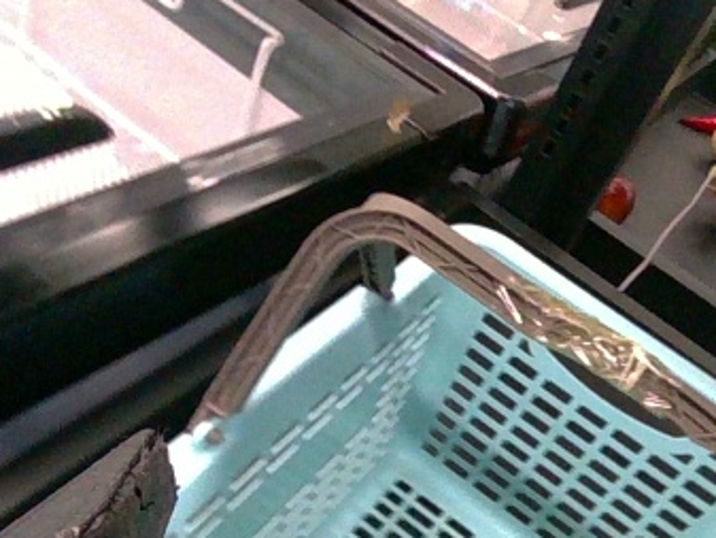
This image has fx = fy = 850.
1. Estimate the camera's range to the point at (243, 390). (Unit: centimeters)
34.9 centimetres from the camera.
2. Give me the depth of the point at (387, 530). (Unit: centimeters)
It's 59.2 centimetres away.
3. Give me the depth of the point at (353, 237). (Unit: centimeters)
I'd say 33.0 centimetres.
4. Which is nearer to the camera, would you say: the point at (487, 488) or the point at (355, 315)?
the point at (355, 315)
